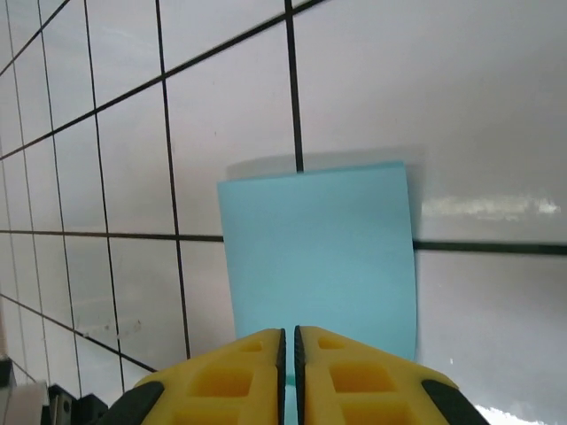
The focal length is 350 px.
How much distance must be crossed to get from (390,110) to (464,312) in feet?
0.247

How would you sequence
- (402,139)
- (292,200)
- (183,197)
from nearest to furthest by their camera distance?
(402,139), (292,200), (183,197)

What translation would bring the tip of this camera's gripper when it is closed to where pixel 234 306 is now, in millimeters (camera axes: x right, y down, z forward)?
(-29, 15, 99)

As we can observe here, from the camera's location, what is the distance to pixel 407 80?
122 millimetres

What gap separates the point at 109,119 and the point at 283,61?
6.78 inches

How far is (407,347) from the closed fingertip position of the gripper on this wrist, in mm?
61

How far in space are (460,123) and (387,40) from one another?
0.041m

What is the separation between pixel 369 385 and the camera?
7.1 cm

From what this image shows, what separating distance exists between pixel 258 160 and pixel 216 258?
63 mm

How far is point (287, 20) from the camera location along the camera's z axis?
0.152 metres

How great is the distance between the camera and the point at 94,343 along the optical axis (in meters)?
0.325

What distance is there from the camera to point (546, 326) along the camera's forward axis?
103mm

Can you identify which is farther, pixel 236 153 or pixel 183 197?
pixel 183 197

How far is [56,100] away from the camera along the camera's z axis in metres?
0.331

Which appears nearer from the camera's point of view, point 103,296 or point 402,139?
point 402,139

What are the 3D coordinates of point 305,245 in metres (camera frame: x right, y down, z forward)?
(0.010, 0.013, 0.158)

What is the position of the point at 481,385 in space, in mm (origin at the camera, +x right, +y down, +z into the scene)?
(66, 57, 116)

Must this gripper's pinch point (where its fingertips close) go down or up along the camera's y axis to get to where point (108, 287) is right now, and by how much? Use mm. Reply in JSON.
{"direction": "down", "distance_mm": 25}

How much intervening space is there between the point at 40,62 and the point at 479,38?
40.0cm

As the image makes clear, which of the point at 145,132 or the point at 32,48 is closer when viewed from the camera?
the point at 145,132

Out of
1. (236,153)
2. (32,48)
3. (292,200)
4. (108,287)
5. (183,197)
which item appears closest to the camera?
(292,200)

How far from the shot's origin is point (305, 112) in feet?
0.495

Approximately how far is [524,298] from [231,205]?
133 mm

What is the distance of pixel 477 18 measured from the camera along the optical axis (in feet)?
0.352

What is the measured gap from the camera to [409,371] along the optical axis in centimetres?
6.5

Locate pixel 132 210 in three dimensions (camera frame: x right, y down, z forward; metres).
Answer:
(-0.110, -0.004, 0.254)

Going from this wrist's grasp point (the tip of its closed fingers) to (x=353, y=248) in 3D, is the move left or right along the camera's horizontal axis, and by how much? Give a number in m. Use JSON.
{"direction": "right", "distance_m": 0.027}
